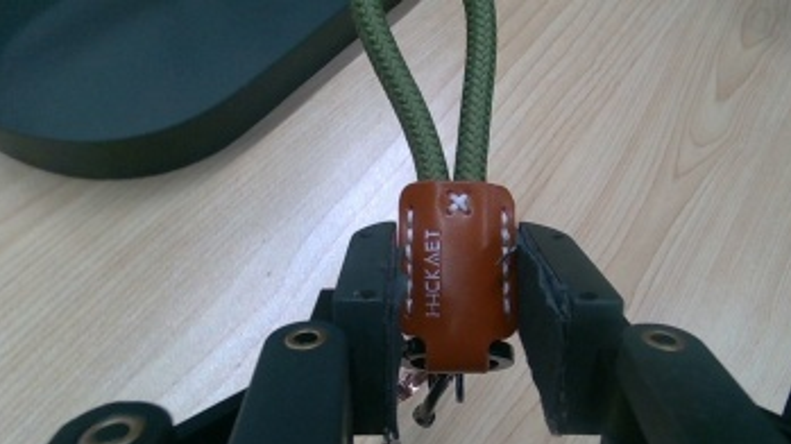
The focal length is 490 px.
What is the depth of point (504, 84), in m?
0.27
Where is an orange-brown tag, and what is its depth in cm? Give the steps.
Position in the image: (456, 220)
Opposite edges: (456, 182), (456, 372)
Size in the image = 372 - 182 = 190 px
True size ≈ 3.8 cm
Depth = focal length · true size / size in the image = 490 · 3.8 / 190 = 9.8 cm
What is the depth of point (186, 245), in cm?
20.8
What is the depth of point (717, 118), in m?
0.29
